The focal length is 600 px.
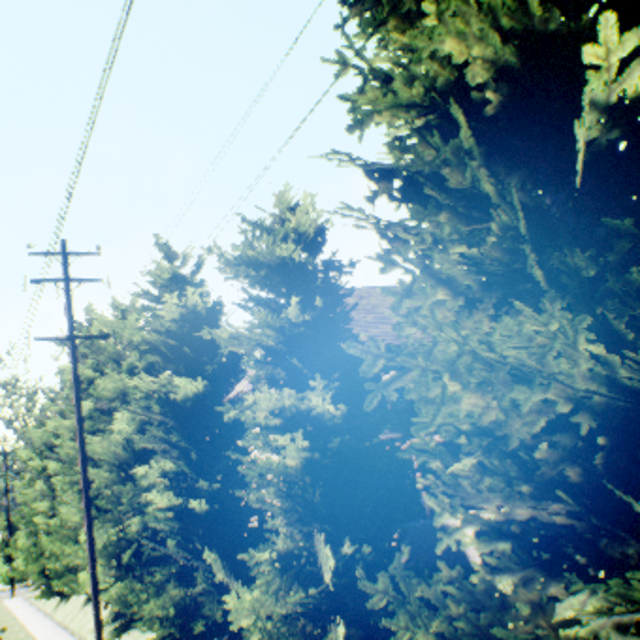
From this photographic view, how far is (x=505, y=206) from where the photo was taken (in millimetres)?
5386

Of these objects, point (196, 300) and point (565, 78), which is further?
point (196, 300)

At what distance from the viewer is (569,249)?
181 inches

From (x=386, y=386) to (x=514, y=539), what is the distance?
7.01ft

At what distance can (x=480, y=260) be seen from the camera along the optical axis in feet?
18.0

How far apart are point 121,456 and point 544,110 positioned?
16.3m

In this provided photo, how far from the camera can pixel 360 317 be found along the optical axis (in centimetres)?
2607

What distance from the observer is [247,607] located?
29.8 feet

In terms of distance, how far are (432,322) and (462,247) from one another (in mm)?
949

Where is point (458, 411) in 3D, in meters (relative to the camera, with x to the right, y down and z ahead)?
(1.26, 0.85, 5.79)

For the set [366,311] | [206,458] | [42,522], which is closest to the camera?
[206,458]

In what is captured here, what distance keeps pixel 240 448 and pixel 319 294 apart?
6712 millimetres

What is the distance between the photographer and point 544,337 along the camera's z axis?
4551 mm

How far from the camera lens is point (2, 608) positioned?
35.6 metres

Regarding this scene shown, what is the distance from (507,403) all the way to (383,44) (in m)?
4.88

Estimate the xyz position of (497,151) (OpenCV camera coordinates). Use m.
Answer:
(1.68, -1.62, 5.96)

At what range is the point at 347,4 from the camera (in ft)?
22.6

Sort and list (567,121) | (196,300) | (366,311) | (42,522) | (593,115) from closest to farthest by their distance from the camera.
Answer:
(593,115) < (567,121) < (196,300) < (366,311) < (42,522)

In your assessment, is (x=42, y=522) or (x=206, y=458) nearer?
(x=206, y=458)

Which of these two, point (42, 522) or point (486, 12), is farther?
point (42, 522)

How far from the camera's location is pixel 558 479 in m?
5.78

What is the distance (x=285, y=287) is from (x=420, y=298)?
511cm

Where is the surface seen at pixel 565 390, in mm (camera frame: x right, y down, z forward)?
(1769, 515, 4590)
